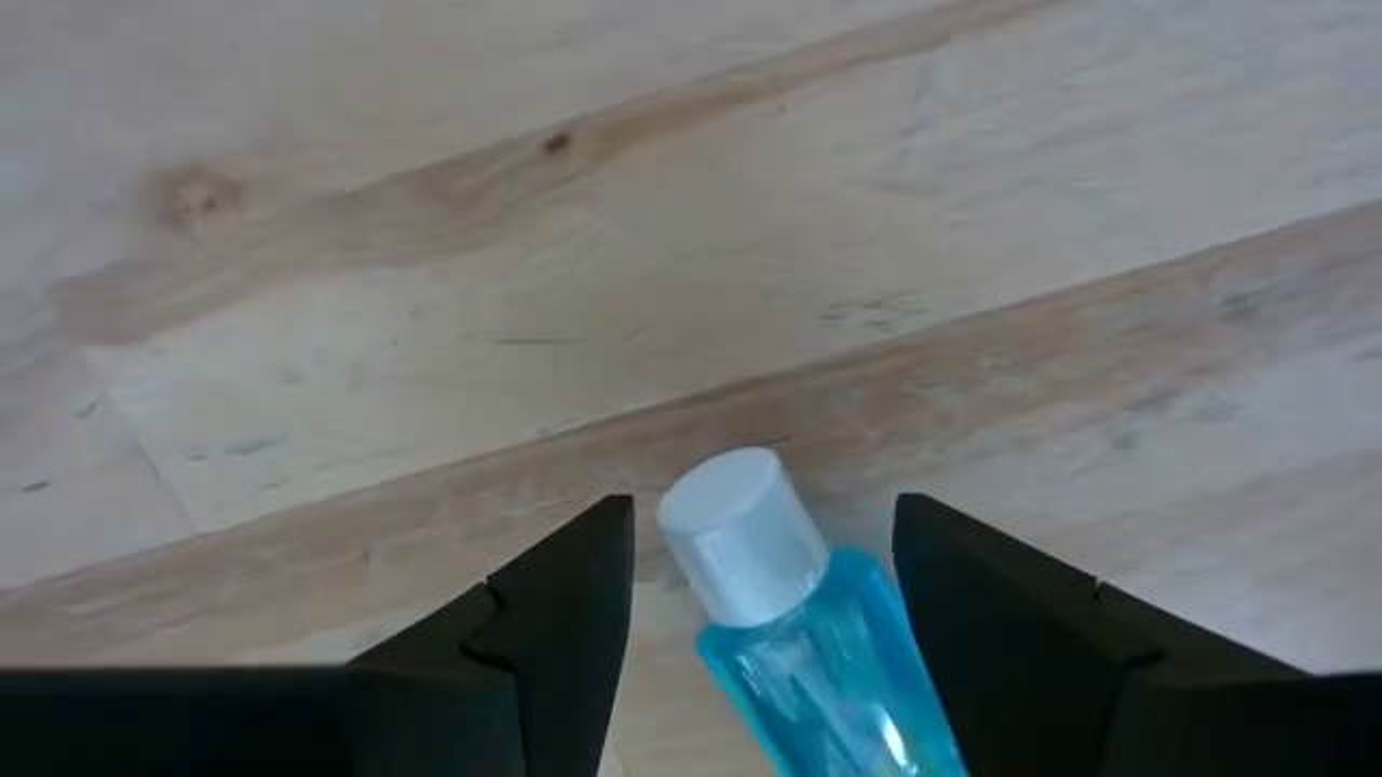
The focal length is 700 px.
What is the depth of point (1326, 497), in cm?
12.8
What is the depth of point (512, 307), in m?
0.118
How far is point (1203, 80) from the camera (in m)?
0.105
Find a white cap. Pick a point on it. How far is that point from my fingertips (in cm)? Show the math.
Where the fingertips would meet: pixel (761, 517), depth ≈ 11.0 cm
White cap: pixel (746, 540), depth ≈ 11.6 cm
Ahead = object depth - fingertip depth = 11.6 - 11.0 = 0.6 cm
Right of the fingertips ≈ -0.2 cm
Down from the fingertips ≈ 0.5 cm
Total distance = √(ahead² + right² + down²) = √(0.6² + (-0.2)² + 0.5²) = 0.8 cm
